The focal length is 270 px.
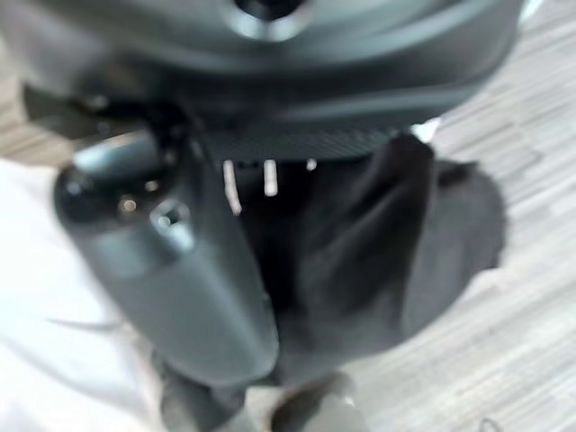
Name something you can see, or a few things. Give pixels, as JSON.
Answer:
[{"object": "black garment", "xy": [378, 251]}]

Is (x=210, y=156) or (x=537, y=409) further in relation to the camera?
(x=537, y=409)

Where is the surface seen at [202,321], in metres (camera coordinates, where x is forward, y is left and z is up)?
(0.078, 0.024, -0.028)

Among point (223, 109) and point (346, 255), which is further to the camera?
point (346, 255)

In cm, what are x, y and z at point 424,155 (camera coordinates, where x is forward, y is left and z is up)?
(10.5, -5.3, 2.7)

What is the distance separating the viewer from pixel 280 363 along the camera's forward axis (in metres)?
0.110

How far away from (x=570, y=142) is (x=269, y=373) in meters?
1.024

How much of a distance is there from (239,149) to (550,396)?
90.5 cm

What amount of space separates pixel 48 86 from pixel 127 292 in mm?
45

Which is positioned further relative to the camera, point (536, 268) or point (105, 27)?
point (536, 268)

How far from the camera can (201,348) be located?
0.086 meters

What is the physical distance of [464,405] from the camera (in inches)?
23.94

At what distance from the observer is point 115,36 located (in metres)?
0.041

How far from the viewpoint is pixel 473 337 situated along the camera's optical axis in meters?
0.638

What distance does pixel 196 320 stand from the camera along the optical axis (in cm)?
7.7

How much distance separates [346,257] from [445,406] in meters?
0.722

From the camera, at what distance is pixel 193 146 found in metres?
0.060

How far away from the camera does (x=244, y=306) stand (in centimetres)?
8.3
